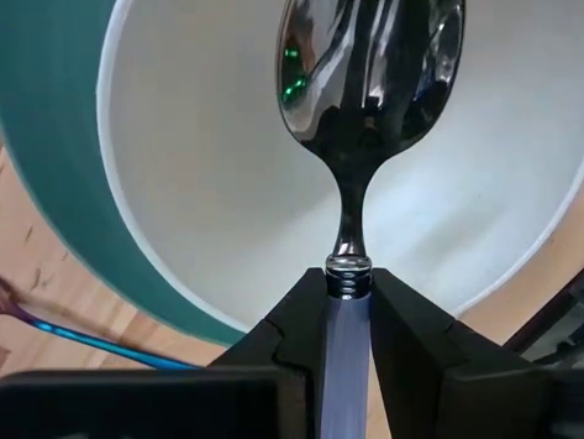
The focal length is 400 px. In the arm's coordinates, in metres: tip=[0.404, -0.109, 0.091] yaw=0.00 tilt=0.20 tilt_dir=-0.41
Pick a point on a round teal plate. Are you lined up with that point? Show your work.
Round teal plate: pixel (31, 155)
Spot straight below the gripper: (354, 289)
Error right in the image ~ -0.104 m
Error up in the image ~ 0.025 m
Image right, in the arm's axes = (cos(yaw), sin(yaw)) = (cos(0.00), sin(0.00)) = (1.000, 0.000)
Image up, in the arm's axes = (-sin(yaw), cos(yaw)) = (0.000, 1.000)
Move = error right * image right + error up * image up = -0.104 * (1.000, 0.000) + 0.025 * (0.000, 1.000) = (-0.104, 0.025) m
Goal = tip + move = (0.404, -0.109) + (-0.104, 0.025) = (0.300, -0.084) m
Length of the move = sqrt((-0.104)**2 + 0.025**2) = 0.107 m
Lined up (within 0.02 m)? 0.107 >= 0.02, so no
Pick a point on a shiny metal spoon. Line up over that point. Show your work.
Shiny metal spoon: pixel (371, 68)
Spot straight below the gripper: (354, 289)
Error right in the image ~ 0.005 m
Error up in the image ~ 0.056 m
Image right, in the arm's axes = (cos(yaw), sin(yaw)) = (cos(0.00), sin(0.00)) = (1.000, 0.000)
Image up, in the arm's axes = (-sin(yaw), cos(yaw)) = (0.000, 1.000)
Move = error right * image right + error up * image up = 0.005 * (1.000, 0.000) + 0.056 * (0.000, 1.000) = (0.005, 0.056) m
Goal = tip + move = (0.404, -0.109) + (0.005, 0.056) = (0.409, -0.053) m
Length of the move = sqrt(0.005**2 + 0.056**2) = 0.056 m
Lined up before moving (within 0.02 m)? 0.056 >= 0.02, so no
